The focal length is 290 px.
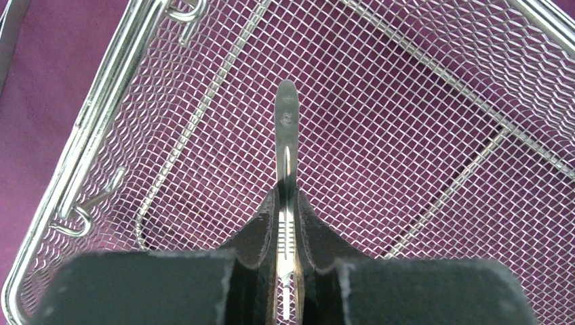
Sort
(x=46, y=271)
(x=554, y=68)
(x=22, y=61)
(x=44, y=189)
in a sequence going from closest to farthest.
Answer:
(x=554, y=68), (x=46, y=271), (x=22, y=61), (x=44, y=189)

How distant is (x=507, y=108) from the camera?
16.6 centimetres

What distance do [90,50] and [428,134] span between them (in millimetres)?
208

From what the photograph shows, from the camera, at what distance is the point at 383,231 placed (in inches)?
7.64

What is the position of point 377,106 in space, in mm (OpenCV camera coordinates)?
(51, -33, 171)

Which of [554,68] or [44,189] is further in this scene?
[44,189]

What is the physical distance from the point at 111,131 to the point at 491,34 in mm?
173

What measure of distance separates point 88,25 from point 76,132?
0.302 ft

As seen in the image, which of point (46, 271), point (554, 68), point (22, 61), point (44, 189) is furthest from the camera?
point (44, 189)

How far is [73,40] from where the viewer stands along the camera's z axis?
0.171m

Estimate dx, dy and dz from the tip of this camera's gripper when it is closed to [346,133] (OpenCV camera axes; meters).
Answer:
(0.036, -0.034, 0.028)

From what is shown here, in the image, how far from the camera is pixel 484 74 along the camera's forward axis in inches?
6.23

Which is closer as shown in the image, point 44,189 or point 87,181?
point 87,181

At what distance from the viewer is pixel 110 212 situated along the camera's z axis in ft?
0.646

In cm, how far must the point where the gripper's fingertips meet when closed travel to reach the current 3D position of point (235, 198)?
5.5

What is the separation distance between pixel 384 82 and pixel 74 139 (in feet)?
0.502

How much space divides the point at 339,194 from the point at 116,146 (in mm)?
129

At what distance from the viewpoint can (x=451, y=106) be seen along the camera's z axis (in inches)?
6.68

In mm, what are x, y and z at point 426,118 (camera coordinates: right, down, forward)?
(80, -26, 172)

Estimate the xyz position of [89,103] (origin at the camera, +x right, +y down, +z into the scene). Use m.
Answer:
(-0.077, -0.023, 0.111)

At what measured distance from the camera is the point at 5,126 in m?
0.188

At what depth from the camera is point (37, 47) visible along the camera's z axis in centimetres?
17.3

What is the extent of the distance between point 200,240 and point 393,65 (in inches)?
6.58

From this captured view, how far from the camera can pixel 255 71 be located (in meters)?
0.168

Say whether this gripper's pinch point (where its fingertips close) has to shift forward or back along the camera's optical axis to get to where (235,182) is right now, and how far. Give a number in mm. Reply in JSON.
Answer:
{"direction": "forward", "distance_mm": 39}

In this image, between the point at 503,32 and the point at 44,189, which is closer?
the point at 503,32

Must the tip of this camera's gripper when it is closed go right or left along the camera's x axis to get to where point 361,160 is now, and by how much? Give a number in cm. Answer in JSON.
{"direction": "right", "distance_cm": 4.6}
